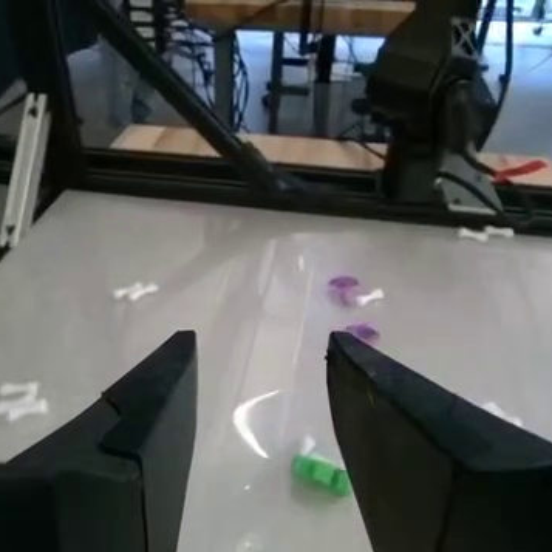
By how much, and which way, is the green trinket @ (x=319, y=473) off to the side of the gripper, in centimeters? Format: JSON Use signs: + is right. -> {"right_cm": 4.0}
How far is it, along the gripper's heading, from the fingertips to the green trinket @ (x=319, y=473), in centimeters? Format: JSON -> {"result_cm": 12.2}
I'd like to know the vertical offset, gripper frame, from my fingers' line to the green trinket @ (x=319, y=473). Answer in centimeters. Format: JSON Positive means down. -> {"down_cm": 14.2}
